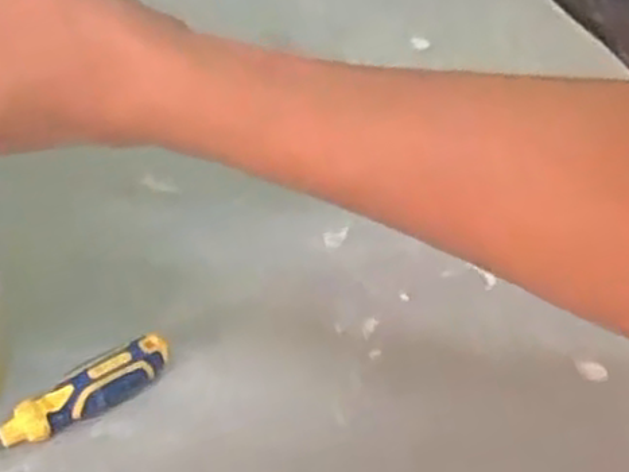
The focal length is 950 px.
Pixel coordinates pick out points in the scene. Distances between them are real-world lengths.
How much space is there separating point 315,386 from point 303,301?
8.4 centimetres

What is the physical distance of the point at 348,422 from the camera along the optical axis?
24.14 inches

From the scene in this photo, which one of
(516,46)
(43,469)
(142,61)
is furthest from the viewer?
(516,46)

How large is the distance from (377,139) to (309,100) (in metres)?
0.03

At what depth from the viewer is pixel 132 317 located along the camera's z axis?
0.67 m

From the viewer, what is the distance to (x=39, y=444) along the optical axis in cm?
57.2

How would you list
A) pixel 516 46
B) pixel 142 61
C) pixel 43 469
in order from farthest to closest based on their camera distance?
pixel 516 46 → pixel 43 469 → pixel 142 61

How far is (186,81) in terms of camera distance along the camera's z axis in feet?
0.98

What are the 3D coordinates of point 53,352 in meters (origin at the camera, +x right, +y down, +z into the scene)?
(-0.177, 0.079, 0.634)

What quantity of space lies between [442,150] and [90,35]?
11.7 cm

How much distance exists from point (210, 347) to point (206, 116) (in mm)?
374

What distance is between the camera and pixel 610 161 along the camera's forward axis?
26.9 cm

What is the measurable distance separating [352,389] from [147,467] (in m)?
0.14

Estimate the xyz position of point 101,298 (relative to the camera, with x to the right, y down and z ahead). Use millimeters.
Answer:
(-152, 45, 669)

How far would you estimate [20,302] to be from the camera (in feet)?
2.12

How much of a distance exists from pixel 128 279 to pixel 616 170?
47.4cm

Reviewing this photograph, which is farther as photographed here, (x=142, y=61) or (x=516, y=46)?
(x=516, y=46)

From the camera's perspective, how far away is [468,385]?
635 mm

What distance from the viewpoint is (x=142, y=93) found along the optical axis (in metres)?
0.30

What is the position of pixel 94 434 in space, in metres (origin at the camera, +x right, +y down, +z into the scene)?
(-0.138, 0.125, 0.585)

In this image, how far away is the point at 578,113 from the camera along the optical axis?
28.5 centimetres

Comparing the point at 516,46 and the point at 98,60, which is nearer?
the point at 98,60
